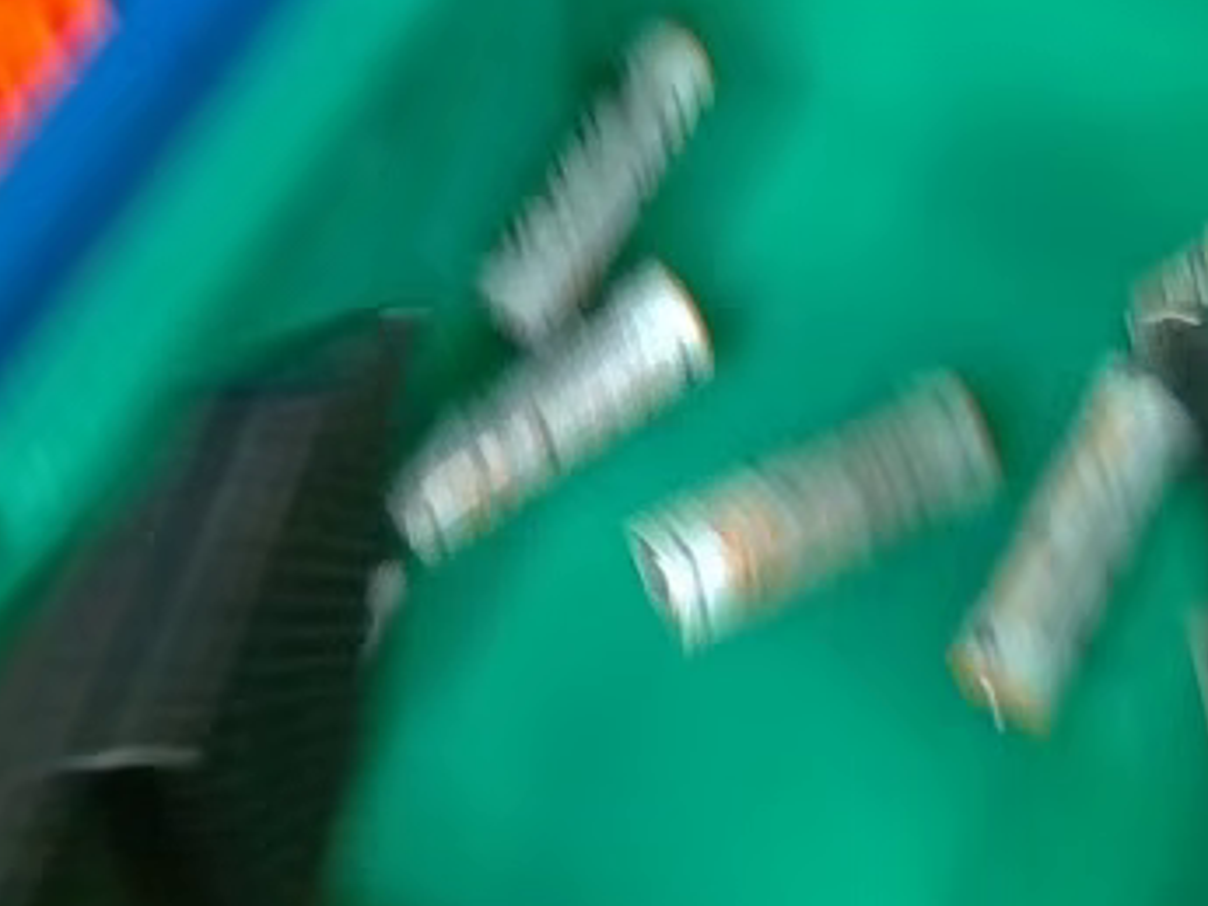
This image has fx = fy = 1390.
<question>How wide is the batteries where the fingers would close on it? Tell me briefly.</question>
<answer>The estimated width of the batteries is 0.018 m.</answer>
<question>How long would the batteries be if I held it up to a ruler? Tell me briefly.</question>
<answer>The maximum extent of the batteries is roughly 0.052 m.</answer>
